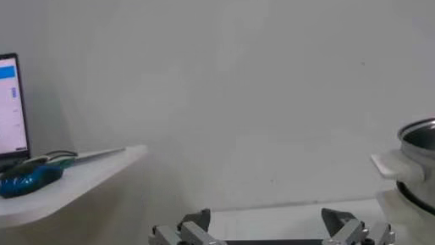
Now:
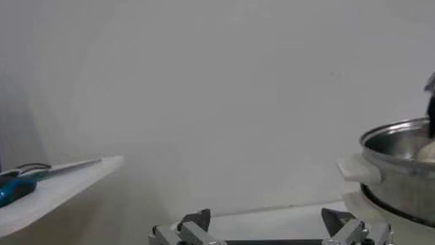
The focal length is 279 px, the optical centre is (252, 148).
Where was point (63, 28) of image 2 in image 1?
[89, 16]
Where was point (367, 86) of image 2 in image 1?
[402, 76]
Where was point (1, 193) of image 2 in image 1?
[29, 179]
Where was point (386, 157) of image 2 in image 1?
[429, 153]
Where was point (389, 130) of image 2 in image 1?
[432, 124]
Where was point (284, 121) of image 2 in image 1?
[311, 113]
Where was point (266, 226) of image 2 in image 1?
[289, 221]
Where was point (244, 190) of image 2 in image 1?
[267, 183]
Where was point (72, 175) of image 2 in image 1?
[97, 163]
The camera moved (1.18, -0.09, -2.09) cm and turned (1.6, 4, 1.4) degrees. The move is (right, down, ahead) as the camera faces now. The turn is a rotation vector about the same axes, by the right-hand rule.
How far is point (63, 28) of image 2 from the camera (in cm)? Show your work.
Same point in image 1: (89, 16)
Lens distortion: small
With the camera's turn undone = (89, 16) rotated by (-1.6, -4, -1.4) degrees = (61, 24)
Shift in y = 24 − 28 = -4 px, too small to triangulate
Depth by eye ≈ 64.0 cm
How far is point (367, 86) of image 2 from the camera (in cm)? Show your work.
Same point in image 1: (402, 76)
Lens distortion: small
With the camera's turn undone = (402, 76) rotated by (-1.6, -4, -1.4) degrees = (375, 83)
Shift in x = 375 − 367 = 8 px, too small to triangulate
Depth by eye ≈ 65.7 cm
